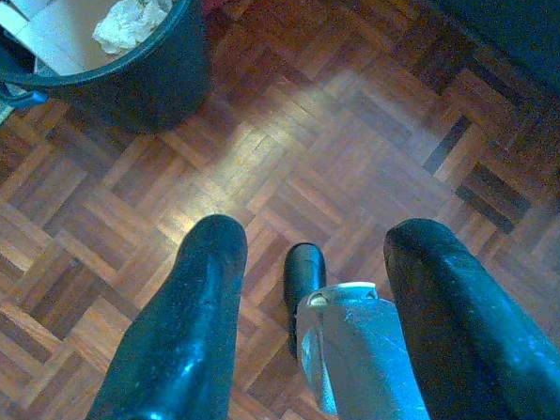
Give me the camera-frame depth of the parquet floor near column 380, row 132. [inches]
26.0in
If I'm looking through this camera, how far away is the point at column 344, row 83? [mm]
671mm
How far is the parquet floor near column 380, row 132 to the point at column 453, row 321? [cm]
63.4cm
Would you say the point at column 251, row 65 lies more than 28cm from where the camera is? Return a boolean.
true
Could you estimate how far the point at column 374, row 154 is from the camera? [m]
0.657m
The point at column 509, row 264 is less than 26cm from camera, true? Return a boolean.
false
